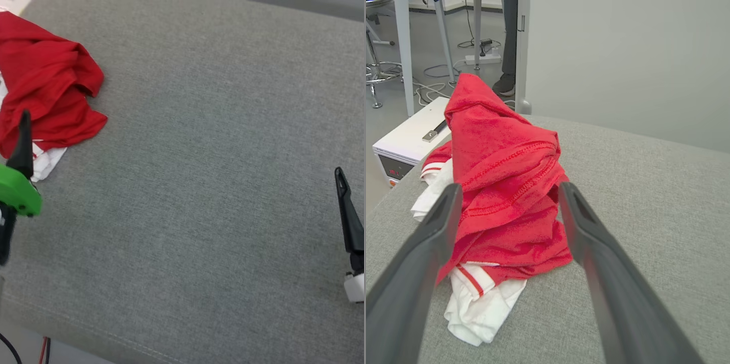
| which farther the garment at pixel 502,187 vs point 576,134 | point 576,134 |
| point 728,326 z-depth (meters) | 0.21 |
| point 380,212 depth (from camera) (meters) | 0.27 |
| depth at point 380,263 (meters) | 0.22 |
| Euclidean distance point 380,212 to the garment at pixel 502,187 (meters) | 0.18 |
